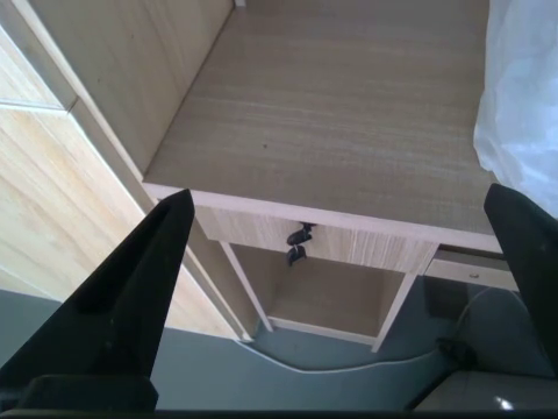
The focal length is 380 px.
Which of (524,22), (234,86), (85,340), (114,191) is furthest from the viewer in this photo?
(234,86)

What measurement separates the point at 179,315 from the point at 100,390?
81.5 cm

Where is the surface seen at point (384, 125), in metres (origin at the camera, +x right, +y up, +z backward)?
(0.120, 0.096, -0.425)

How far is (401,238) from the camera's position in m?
0.405

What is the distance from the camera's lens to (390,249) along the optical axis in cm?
43.7

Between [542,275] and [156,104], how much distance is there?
40.1cm

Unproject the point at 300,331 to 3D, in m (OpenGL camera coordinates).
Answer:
(0.058, -0.326, -1.001)

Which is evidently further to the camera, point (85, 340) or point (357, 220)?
point (357, 220)

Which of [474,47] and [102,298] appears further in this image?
[474,47]

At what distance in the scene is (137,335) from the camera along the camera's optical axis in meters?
0.089

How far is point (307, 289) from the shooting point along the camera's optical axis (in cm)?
93.9

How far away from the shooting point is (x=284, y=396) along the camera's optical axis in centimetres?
93.8

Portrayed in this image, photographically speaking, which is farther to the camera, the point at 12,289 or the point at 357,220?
the point at 12,289

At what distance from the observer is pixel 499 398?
86.9 cm

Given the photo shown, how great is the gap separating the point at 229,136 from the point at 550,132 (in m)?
0.308

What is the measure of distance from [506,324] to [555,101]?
2.861ft

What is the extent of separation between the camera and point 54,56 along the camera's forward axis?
0.939 feet

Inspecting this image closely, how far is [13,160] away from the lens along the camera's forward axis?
0.396 metres

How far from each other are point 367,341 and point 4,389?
0.939 metres

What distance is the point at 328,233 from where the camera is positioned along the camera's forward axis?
430 mm

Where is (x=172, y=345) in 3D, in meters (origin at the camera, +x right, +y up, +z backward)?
(-0.287, -0.368, -1.031)

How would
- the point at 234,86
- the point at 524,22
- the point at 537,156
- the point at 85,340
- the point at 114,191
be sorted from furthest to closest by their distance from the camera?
the point at 234,86
the point at 114,191
the point at 524,22
the point at 537,156
the point at 85,340

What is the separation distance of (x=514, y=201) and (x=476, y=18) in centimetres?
53.7
